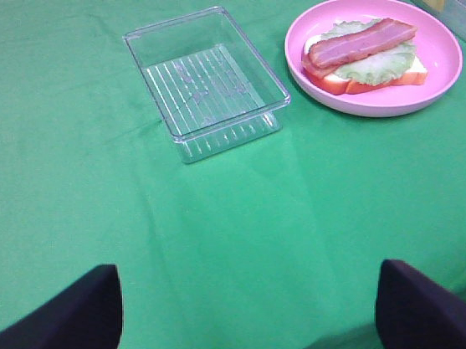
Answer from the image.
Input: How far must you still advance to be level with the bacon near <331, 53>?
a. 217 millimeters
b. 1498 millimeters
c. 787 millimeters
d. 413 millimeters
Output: d
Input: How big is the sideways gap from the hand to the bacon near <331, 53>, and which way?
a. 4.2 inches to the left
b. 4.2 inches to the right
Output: b
